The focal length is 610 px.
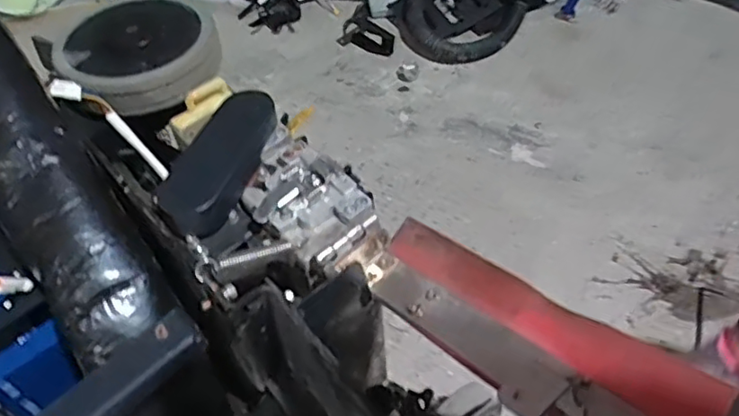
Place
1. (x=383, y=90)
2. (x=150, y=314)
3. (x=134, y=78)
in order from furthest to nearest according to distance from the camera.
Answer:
(x=383, y=90) > (x=134, y=78) > (x=150, y=314)

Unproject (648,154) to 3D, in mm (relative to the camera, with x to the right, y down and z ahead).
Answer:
(454, -88, 986)

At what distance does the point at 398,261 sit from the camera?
1.352ft

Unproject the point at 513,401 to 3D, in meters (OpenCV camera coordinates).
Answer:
(0.064, 0.086, 0.275)

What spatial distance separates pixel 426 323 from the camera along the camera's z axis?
363 mm

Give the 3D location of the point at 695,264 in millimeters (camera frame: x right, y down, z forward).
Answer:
(460, 79, 862)

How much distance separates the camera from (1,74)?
419mm

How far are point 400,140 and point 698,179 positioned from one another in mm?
475

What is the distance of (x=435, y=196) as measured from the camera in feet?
3.092

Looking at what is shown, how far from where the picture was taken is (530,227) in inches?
35.44

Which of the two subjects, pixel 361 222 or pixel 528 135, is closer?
pixel 361 222

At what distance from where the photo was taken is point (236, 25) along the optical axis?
3.880ft

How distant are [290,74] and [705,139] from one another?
0.773m

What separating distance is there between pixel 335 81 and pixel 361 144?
17.2cm

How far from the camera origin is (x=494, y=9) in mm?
1159

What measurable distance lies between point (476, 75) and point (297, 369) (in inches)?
30.70

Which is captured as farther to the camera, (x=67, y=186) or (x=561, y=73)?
(x=561, y=73)

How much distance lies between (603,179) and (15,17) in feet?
3.787

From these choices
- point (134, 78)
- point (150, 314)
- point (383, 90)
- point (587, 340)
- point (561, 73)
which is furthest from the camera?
point (561, 73)

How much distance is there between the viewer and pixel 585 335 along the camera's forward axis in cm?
31.7

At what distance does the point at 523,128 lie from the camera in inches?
40.49

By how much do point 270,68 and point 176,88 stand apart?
0.608 metres
